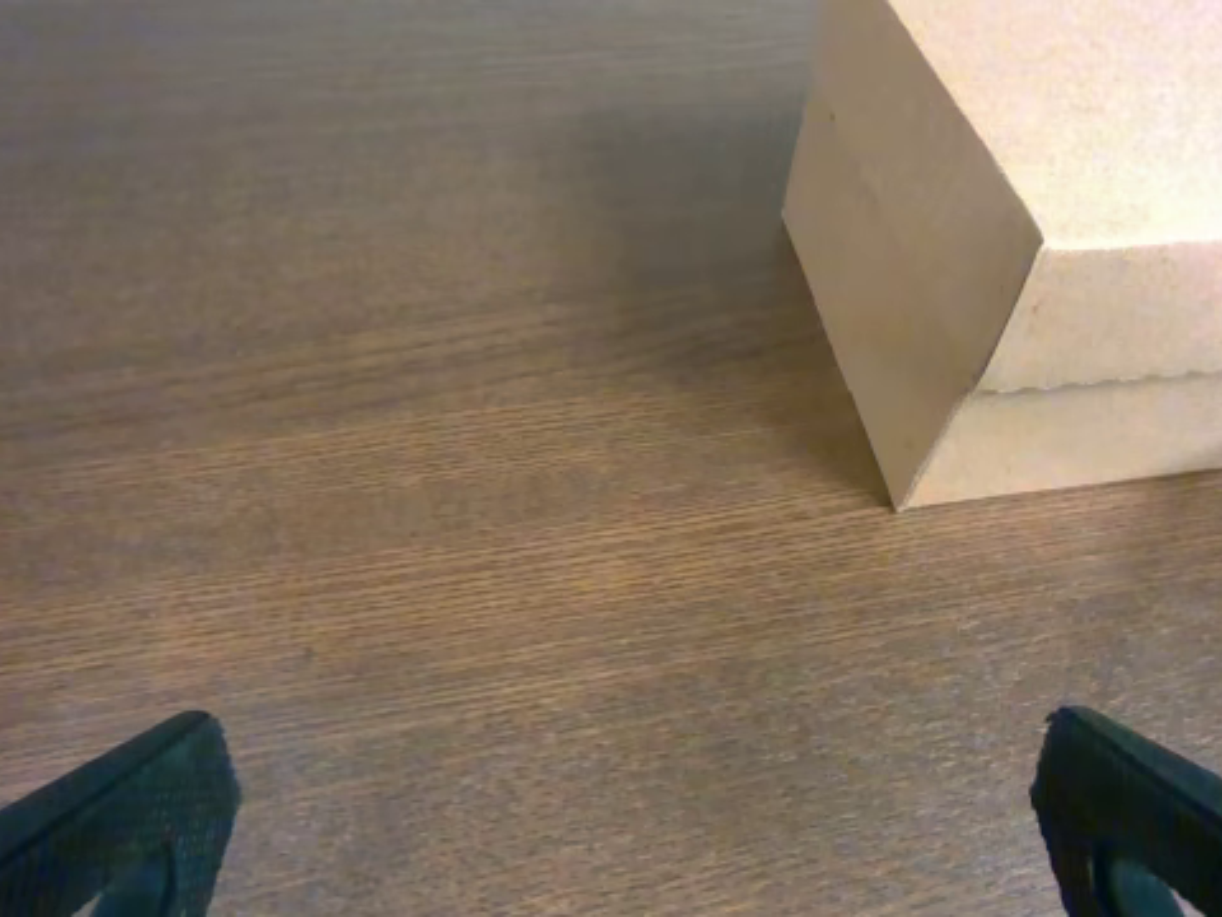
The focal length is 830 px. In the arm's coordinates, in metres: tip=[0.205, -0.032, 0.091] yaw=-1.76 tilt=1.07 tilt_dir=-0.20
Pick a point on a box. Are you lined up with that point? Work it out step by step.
Box: pixel (1121, 194)
Where the gripper would land if lowered vertically: (624, 889)
Offset right in the image: about 0.095 m
Offset up in the image: about 0.113 m
Image right, in the arm's axes = (cos(yaw), sin(yaw)) = (cos(-1.76), sin(-1.76)) = (-0.188, -0.982)
Image up, in the arm's axes = (-sin(yaw), cos(yaw)) = (0.982, -0.188)
Move = offset right * image right + offset up * image up = 0.095 * (-0.188, -0.982) + 0.113 * (0.982, -0.188) = (0.093, -0.115) m
Goal = tip + move = (0.205, -0.032) + (0.093, -0.115) = (0.298, -0.147) m
Length of the move = sqrt(0.093^2 + (-0.115)^2) = 0.148 m
Lined up (within 0.02 m)? 0.148 >= 0.02, so no
